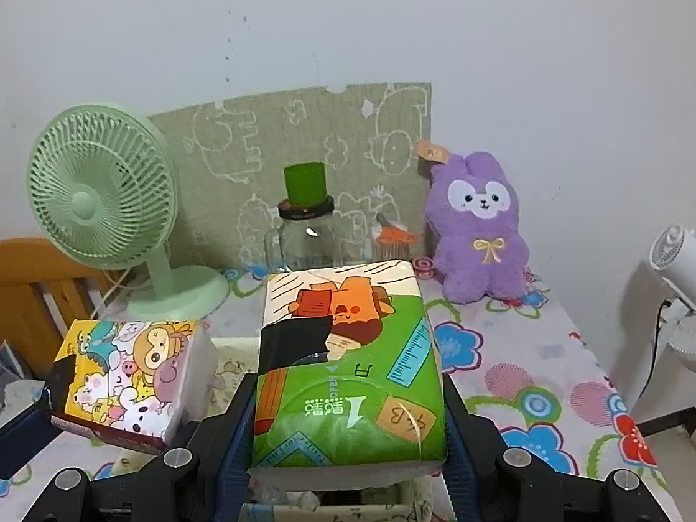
> Suppose the image is cut down the middle and the two halves trade places. Would the purple plush bunny then sit in the left-hand half?
Yes
> If we want the purple plush bunny and the green tissue pack less likely to touch, which way should the purple plush bunny be nudged sideways in the picture, left or right?
Right
> Suppose you set the purple plush bunny and the green tissue pack one over the other. Which one could fully conceal the other beneath it, the green tissue pack or the purple plush bunny?
The purple plush bunny
> Which of the green tissue pack or the purple plush bunny sits with a smaller gap to the image's lower border?
The green tissue pack
> Which would a tape measure from the camera show a smaller reading for, the purple plush bunny or the green tissue pack?
The green tissue pack
> If objects were handed over in order from the top of the image to the bottom, which of the green tissue pack or the purple plush bunny would be handed over first?
The purple plush bunny
